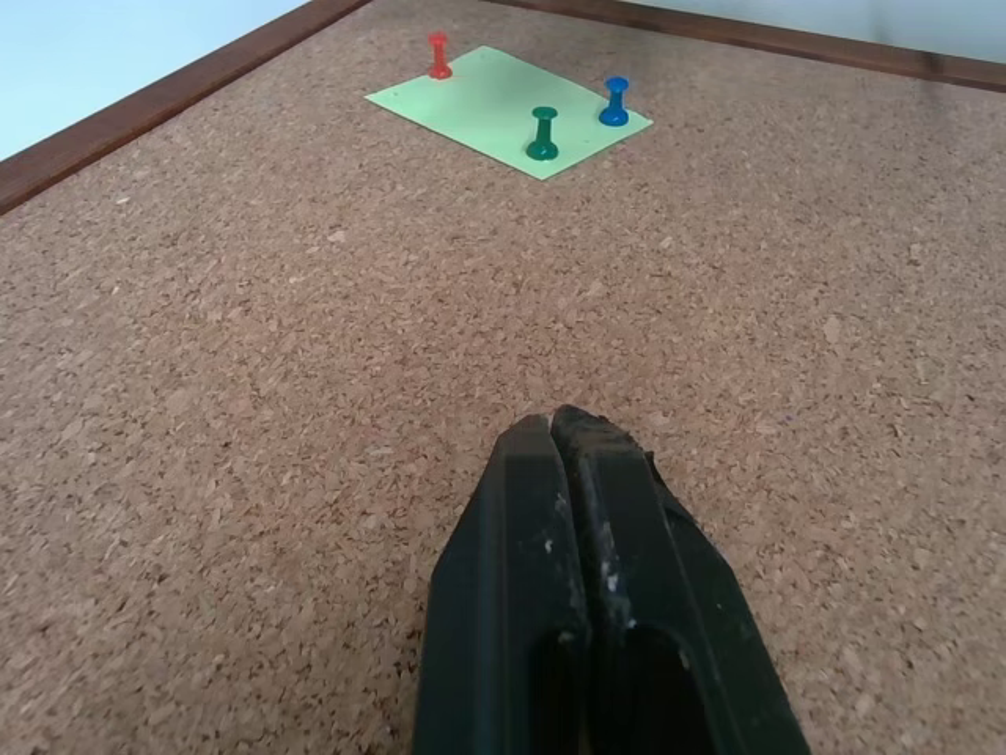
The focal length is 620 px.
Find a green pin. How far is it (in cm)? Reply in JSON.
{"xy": [543, 132], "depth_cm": 16.6}
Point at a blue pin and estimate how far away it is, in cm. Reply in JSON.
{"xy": [613, 103], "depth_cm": 17.8}
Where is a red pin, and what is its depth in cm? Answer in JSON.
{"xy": [437, 54], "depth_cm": 19.9}
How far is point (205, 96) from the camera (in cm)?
18.9
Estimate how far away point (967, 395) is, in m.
0.12
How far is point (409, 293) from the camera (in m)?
0.13
